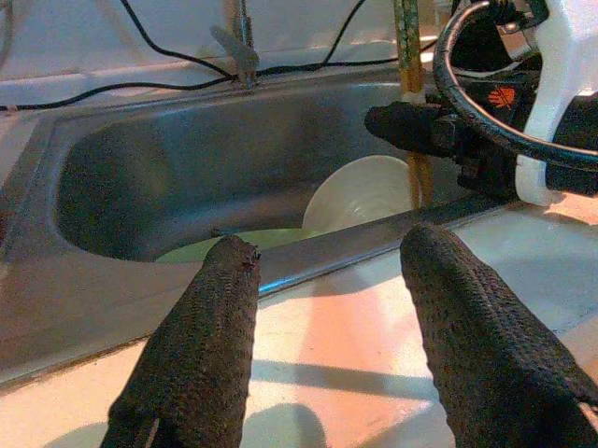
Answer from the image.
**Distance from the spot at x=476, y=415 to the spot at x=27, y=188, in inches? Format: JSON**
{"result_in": 12.4}

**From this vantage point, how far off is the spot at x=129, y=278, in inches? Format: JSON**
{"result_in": 6.8}

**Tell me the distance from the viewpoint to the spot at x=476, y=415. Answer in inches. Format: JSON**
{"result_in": 2.6}

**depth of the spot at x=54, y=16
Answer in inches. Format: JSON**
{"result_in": 17.1}

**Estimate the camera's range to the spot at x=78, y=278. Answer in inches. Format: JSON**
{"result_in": 6.9}

